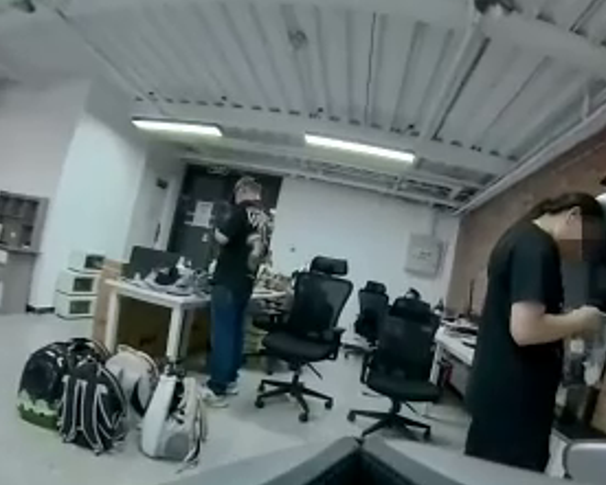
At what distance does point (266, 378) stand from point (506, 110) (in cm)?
337.8

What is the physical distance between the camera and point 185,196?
197.58 inches

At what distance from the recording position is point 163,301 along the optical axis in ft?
6.383

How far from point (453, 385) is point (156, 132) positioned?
5.083m

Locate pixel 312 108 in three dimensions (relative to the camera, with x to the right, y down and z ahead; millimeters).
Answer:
(91, -1527, 3688)

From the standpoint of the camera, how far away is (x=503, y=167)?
346.6 centimetres

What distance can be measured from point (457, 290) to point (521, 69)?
2778 mm

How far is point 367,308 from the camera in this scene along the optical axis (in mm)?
4340

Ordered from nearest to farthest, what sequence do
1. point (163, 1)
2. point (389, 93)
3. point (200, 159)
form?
point (163, 1), point (389, 93), point (200, 159)

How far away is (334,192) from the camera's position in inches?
182.15

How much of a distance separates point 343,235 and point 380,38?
266.7 cm

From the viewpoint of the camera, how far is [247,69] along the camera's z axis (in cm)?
316.3

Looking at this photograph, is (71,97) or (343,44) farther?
(71,97)

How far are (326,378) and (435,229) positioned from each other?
2.588 meters

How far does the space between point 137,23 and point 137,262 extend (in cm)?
213.8

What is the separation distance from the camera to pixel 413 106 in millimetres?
3132

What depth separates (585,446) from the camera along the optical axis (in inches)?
5.47

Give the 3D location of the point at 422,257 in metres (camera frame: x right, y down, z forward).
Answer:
(1.619, 0.193, 4.295)

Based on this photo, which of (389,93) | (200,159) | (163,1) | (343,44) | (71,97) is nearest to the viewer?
(163,1)

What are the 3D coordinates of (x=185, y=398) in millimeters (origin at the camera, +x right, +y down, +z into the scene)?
(-590, 746, 1490)

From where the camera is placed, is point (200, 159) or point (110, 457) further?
point (200, 159)

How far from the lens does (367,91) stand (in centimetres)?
308.2

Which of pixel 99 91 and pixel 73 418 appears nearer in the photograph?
pixel 73 418
